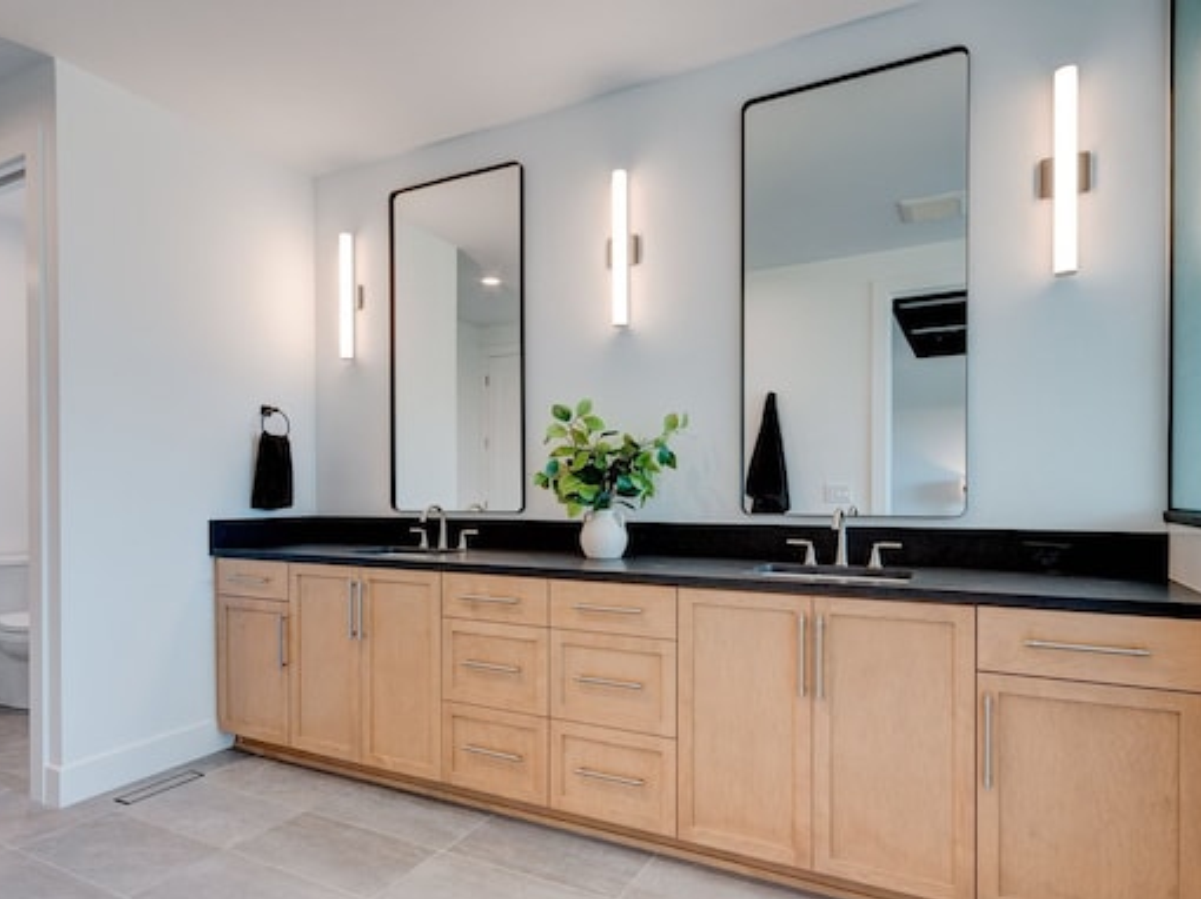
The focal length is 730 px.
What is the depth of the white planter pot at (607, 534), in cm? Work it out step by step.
Opposite edges: (604, 509), (604, 561)
True size ≈ 18.6 cm
Apparent size = 561 - 509 = 52 px
Depth = focal length × true size / apparent size = 730 × 18.6 / 52 = 261.1 cm
